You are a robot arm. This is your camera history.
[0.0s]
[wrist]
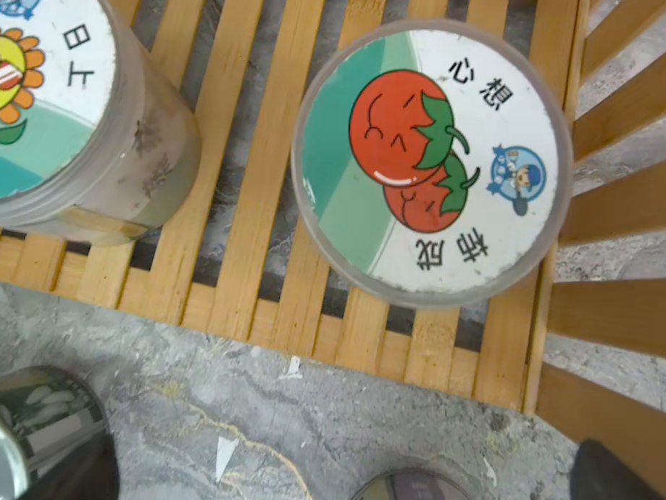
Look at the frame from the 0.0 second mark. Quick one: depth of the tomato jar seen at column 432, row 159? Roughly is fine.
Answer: 0.14 m
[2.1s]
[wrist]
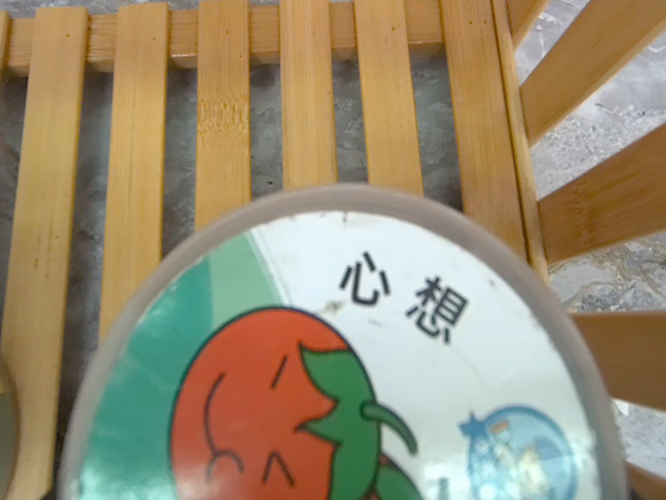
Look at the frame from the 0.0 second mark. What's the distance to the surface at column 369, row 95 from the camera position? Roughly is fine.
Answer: 0.14 m
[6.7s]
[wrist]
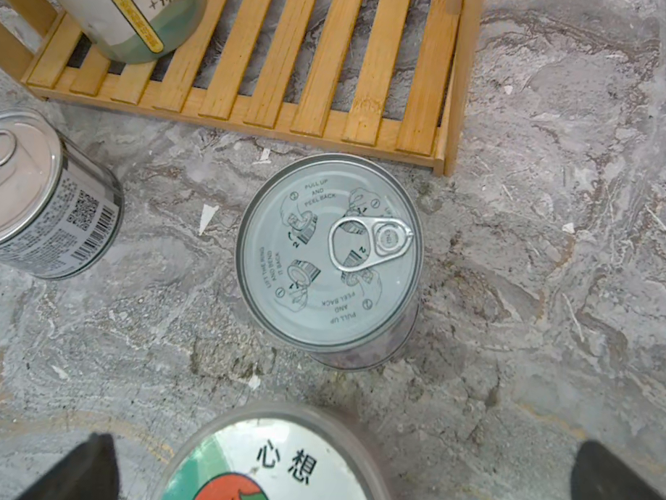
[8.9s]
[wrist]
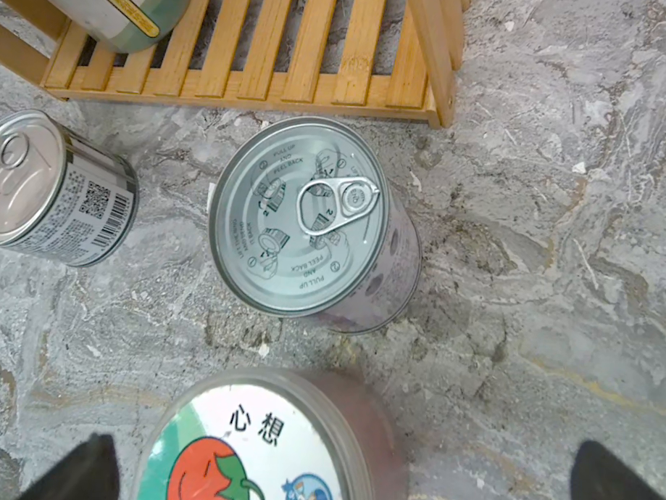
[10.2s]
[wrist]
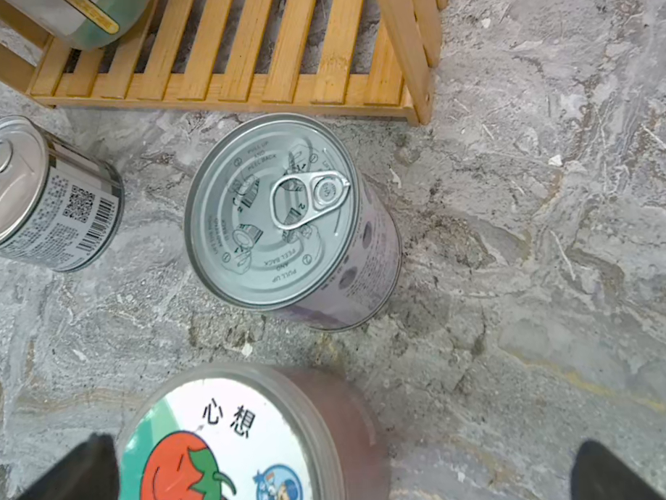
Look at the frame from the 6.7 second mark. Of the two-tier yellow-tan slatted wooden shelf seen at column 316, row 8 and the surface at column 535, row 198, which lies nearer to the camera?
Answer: The surface at column 535, row 198
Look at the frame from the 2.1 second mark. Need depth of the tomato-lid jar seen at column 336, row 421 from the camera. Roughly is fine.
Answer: 0.08 m
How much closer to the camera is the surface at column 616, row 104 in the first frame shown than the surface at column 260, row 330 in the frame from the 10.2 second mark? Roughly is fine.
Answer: 0.08 m
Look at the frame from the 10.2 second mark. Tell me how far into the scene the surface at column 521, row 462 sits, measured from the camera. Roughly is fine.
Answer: 0.22 m
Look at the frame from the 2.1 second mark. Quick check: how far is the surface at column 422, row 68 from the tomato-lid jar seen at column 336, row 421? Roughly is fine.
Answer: 0.16 m
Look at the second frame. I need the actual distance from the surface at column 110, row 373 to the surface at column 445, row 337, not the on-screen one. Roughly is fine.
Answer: 0.05 m
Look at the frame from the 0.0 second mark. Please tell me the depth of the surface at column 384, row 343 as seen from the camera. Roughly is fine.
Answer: 0.23 m
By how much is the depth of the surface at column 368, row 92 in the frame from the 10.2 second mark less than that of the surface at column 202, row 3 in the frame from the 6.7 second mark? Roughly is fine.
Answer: 0.05 m
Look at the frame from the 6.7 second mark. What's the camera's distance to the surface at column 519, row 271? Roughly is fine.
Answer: 0.26 m
